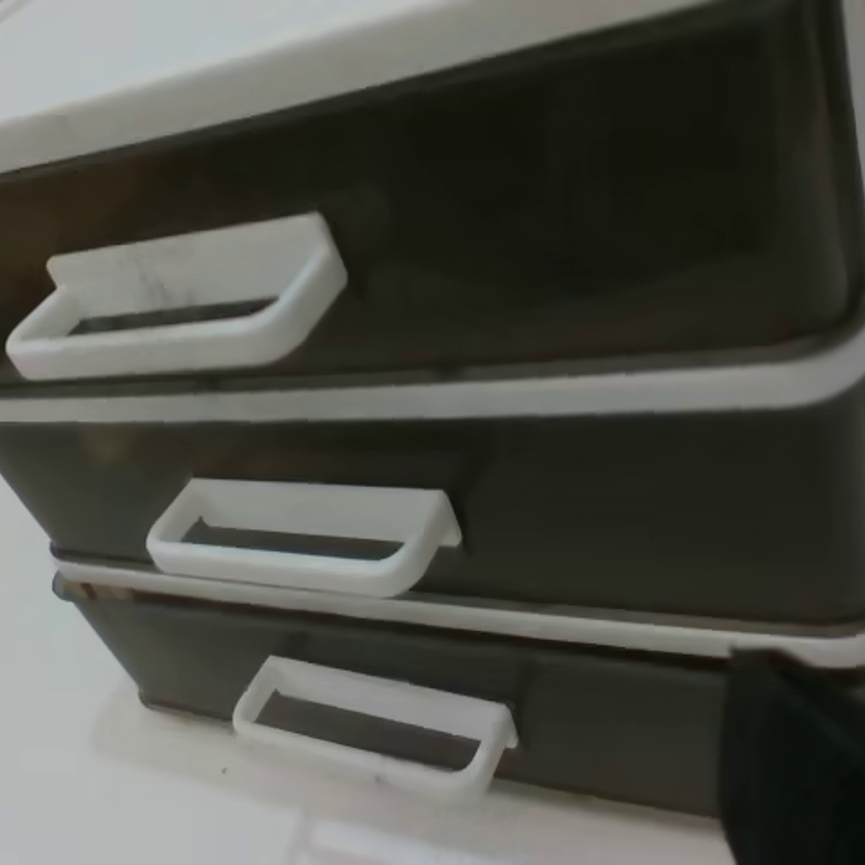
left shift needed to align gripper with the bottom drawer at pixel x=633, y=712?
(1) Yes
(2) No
(2) No

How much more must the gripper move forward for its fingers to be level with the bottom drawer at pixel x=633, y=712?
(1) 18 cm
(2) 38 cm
(1) 18 cm

